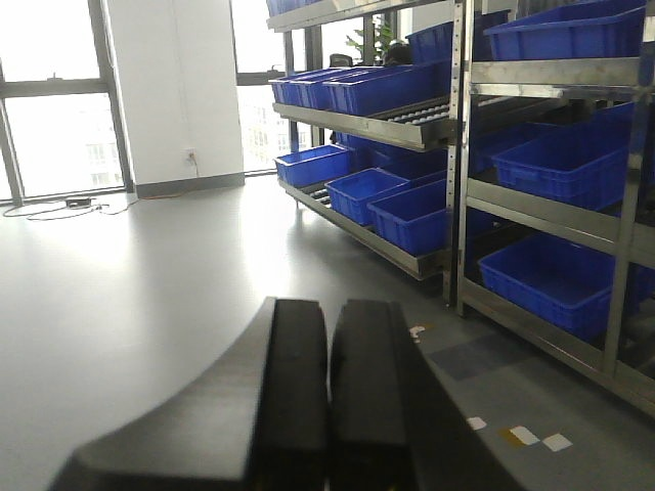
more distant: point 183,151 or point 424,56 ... point 183,151
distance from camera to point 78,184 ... 13.4ft
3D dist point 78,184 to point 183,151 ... 2.9ft
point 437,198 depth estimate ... 8.0ft
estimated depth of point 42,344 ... 6.3ft
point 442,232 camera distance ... 6.9ft
